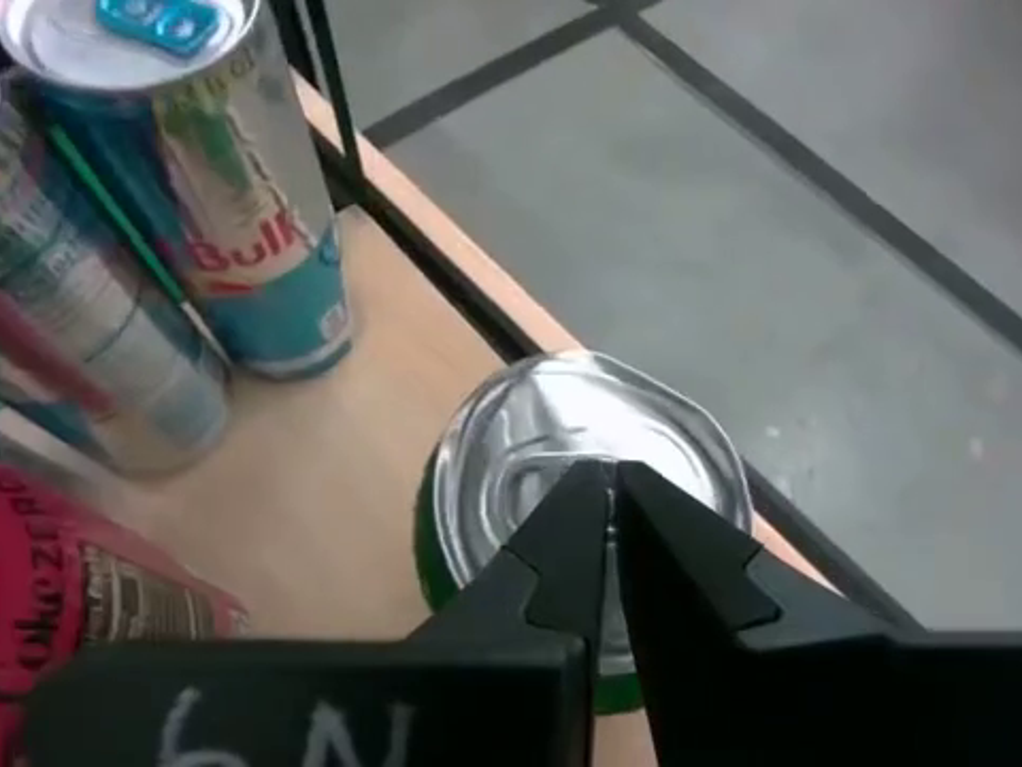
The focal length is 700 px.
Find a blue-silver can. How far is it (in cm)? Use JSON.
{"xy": [160, 73], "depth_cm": 13.7}
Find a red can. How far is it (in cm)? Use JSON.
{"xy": [18, 578], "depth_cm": 10.9}
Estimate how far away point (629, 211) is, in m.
1.380
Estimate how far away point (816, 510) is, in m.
1.135
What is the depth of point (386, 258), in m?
0.276
